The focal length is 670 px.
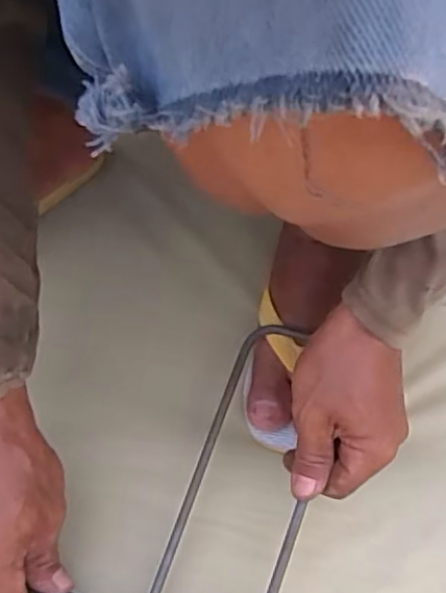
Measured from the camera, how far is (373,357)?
38.2 cm

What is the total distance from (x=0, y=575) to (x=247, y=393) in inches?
8.06

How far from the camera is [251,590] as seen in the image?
0.425m

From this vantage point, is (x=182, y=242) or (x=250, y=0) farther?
(x=182, y=242)

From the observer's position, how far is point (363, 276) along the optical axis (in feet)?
1.262

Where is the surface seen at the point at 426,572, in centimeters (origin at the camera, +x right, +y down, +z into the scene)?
(13.7, 18.6, 42.9)

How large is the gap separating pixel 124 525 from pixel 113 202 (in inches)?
11.29

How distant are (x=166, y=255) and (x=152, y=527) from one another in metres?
0.234

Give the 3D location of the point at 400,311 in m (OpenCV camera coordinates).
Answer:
(0.100, 0.009, 0.371)

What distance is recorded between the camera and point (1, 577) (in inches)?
14.35

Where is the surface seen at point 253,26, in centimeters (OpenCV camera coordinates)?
(0.6, -5.3, 13.7)

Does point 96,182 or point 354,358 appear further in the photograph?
point 96,182

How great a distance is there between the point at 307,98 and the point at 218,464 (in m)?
0.371

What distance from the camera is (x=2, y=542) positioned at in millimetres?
366

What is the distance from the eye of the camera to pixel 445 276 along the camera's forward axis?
1.189 ft

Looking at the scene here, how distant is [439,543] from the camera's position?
44.3cm

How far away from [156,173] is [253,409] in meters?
0.266

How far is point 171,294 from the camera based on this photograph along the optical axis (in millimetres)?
556

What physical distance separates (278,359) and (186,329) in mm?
90

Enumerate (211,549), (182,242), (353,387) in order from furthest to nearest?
1. (182,242)
2. (211,549)
3. (353,387)

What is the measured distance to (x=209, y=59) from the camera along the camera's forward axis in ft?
0.489

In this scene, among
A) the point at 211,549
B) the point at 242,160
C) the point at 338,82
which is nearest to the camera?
the point at 338,82
